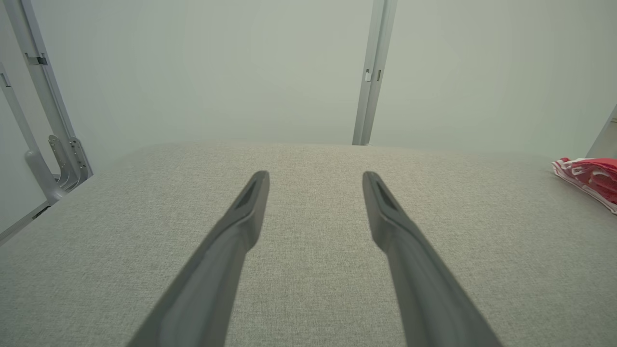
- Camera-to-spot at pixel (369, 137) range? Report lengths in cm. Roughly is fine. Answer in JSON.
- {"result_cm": 87}
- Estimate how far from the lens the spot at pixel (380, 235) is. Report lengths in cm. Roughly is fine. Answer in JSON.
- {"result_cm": 9}
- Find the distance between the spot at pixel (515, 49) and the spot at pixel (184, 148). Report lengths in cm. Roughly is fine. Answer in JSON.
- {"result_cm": 102}
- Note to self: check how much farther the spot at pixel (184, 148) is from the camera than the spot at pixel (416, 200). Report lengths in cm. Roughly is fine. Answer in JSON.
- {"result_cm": 13}
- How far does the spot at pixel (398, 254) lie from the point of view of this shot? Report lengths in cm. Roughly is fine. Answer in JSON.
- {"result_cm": 7}
